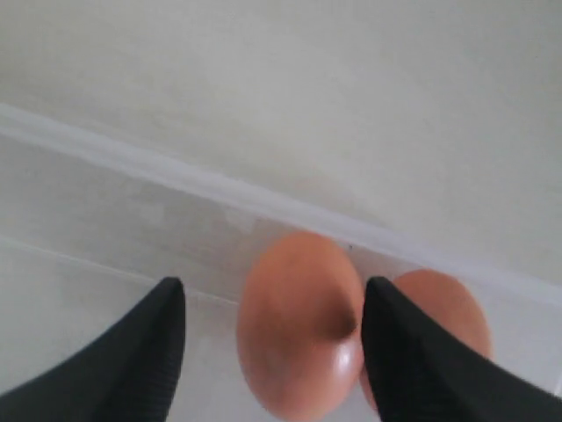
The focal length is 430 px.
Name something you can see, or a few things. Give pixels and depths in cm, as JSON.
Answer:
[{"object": "brown eggs", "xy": [294, 334], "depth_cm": 12.2}]

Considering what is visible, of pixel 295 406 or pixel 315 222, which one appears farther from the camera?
pixel 315 222

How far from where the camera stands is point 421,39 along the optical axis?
0.182 metres

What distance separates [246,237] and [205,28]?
0.083 meters

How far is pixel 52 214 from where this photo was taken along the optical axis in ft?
0.521

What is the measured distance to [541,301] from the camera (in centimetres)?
18.9

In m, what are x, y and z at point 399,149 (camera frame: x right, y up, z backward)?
(0.050, 0.018, -0.180)

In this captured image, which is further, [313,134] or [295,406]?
[313,134]

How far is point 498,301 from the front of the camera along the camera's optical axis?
0.185 metres

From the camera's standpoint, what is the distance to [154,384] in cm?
9.0

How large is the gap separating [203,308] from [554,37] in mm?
189

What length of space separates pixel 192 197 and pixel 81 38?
7.1 centimetres

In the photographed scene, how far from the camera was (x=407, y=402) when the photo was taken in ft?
0.282

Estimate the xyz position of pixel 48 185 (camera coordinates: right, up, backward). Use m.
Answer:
(-0.084, 0.003, -0.159)

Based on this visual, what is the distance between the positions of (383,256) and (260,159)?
0.210 feet

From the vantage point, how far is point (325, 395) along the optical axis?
4.91 inches

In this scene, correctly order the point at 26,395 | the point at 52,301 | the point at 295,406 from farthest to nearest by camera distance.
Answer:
the point at 52,301, the point at 295,406, the point at 26,395

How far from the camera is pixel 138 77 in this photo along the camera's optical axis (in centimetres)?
16.5
